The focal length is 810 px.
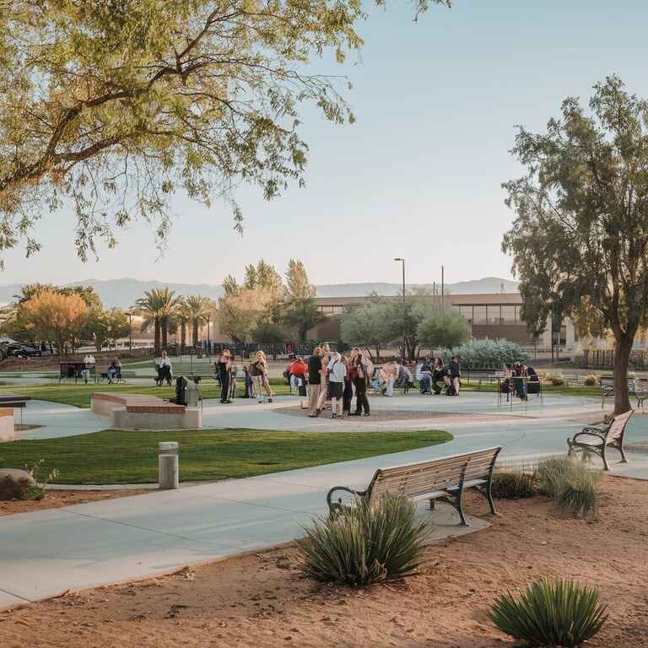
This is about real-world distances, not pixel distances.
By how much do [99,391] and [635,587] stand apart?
86.1 feet

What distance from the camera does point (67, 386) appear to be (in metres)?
34.4

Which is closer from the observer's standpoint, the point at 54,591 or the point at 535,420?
the point at 54,591

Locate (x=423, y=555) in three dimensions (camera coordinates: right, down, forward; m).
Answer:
(0.79, 1.85, 6.46)

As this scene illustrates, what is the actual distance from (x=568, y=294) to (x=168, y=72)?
1147 centimetres

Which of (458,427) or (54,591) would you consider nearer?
(54,591)

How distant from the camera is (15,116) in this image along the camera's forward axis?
1024 cm

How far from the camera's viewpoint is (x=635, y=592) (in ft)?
19.5

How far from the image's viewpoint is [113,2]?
8.66m

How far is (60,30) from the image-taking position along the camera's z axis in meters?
9.78

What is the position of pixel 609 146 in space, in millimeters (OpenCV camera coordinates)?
(6474, -4026, 18312)

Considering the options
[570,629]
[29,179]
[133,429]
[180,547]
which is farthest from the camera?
[133,429]

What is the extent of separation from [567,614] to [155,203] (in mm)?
8820

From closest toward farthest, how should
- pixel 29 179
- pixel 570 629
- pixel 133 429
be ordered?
pixel 570 629, pixel 29 179, pixel 133 429

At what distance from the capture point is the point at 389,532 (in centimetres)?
620

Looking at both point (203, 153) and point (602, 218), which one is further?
point (602, 218)

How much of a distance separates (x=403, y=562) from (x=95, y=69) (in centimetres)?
723

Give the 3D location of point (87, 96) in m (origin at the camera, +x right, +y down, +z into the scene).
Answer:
(-3.05, -2.93, 10.42)

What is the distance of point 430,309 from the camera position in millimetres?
70938

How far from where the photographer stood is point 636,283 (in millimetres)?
18062

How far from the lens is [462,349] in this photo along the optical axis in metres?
47.7

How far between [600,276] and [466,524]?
1170cm

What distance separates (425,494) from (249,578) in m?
2.20
